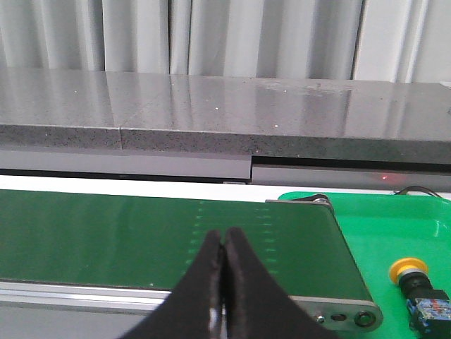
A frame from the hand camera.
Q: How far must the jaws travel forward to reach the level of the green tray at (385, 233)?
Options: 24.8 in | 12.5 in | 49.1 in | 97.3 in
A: 12.5 in
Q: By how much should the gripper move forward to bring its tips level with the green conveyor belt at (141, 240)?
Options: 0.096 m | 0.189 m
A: 0.189 m
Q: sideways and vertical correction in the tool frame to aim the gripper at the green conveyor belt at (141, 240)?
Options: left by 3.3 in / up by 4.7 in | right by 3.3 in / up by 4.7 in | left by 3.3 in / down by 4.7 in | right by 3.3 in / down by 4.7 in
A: left by 3.3 in / down by 4.7 in
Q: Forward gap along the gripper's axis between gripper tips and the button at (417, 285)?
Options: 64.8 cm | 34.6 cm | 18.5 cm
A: 18.5 cm
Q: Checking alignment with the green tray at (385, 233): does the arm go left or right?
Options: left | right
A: right
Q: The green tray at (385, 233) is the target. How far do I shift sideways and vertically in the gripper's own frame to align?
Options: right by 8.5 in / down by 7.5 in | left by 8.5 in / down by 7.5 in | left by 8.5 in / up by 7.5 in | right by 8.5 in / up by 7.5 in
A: right by 8.5 in / down by 7.5 in
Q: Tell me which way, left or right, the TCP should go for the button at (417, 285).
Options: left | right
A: right
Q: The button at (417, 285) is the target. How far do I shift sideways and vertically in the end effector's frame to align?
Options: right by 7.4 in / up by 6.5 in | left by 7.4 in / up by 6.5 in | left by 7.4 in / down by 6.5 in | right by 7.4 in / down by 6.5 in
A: right by 7.4 in / down by 6.5 in
